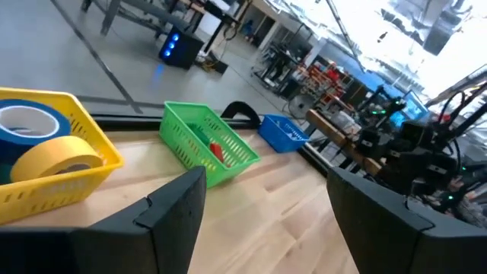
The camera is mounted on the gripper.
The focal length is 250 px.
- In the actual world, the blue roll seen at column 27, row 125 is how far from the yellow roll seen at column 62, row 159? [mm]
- 62 millimeters
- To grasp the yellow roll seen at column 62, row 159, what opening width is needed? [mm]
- 29 millimeters
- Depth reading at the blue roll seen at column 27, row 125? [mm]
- 219 millimeters
